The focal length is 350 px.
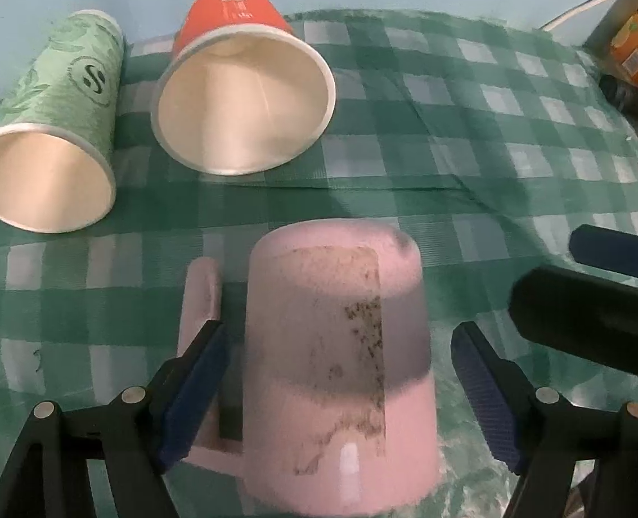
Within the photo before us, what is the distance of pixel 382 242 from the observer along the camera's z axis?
0.363ft

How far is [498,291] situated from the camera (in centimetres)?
18.3

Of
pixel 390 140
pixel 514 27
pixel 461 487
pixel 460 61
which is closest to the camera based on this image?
pixel 461 487

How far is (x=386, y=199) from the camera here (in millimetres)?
192

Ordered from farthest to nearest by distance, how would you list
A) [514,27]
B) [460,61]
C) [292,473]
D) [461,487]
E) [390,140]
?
[514,27], [460,61], [390,140], [461,487], [292,473]

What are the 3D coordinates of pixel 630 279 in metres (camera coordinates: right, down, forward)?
(0.253, 0.023, 0.197)

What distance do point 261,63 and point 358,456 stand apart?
174mm

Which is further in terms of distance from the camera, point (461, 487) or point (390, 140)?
point (390, 140)

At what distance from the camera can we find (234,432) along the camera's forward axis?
0.149 m

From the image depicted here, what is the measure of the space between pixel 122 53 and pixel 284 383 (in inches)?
9.03

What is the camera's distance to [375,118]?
0.208 metres

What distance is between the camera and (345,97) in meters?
0.211

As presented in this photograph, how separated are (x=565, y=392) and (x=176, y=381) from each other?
0.717 feet

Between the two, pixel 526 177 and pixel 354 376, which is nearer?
pixel 354 376

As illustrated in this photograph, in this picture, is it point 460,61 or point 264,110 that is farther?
point 460,61

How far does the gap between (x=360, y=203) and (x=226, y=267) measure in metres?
0.081

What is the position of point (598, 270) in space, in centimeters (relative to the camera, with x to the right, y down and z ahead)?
(20.4, 1.3, 19.3)

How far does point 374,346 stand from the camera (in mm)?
99

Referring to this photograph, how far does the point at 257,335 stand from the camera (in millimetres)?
110

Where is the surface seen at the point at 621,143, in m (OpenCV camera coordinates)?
(0.314, -0.114, 0.240)

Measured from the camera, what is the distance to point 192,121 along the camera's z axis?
157 mm

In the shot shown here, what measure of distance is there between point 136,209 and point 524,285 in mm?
186

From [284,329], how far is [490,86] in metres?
0.257
